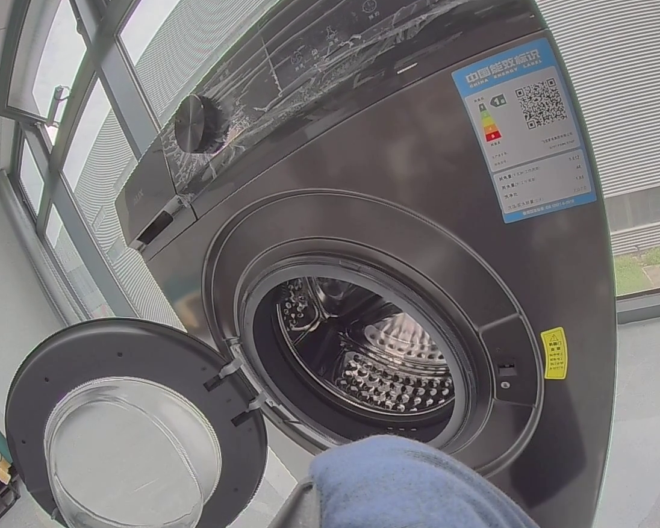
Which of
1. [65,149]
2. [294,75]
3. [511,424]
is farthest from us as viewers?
[65,149]

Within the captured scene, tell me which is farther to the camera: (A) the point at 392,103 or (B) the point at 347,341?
(B) the point at 347,341

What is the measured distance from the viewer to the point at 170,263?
0.441 meters

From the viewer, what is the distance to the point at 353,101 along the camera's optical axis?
0.221m

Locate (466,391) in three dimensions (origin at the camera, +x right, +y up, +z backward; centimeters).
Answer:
(13.8, -12.4, -28.1)

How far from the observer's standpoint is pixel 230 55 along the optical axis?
0.257m

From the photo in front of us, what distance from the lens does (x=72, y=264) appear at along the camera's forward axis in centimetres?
271.4

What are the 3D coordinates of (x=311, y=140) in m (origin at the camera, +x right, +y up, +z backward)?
(-0.015, 0.102, -0.252)

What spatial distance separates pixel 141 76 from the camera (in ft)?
4.359

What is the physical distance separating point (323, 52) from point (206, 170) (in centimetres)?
17.1

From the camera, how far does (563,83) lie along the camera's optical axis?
15.4cm

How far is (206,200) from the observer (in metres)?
0.339

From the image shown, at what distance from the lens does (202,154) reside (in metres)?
0.306

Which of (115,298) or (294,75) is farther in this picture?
(115,298)

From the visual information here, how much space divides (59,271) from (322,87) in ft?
13.507

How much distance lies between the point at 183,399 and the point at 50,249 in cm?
394.0

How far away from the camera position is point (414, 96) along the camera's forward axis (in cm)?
20.1

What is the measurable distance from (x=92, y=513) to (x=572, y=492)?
0.726 m

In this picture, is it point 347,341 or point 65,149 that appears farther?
point 65,149

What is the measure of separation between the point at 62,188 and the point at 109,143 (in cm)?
105.5

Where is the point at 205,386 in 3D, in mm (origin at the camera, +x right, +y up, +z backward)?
(-190, -181, -428)

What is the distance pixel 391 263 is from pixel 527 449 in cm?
25.4

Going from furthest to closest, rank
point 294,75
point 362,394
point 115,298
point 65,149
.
point 115,298 → point 65,149 → point 362,394 → point 294,75
